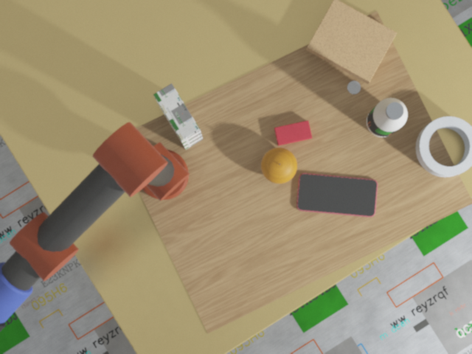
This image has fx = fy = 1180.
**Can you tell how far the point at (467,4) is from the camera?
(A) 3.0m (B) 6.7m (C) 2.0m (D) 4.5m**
A

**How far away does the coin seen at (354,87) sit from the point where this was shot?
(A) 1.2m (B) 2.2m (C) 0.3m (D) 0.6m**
B

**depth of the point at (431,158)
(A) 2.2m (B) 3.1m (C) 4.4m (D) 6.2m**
A

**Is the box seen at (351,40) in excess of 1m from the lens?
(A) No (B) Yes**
B

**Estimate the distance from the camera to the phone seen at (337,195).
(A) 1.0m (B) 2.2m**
B

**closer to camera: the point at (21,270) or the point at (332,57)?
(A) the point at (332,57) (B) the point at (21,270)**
B

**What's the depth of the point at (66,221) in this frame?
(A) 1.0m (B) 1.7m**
B

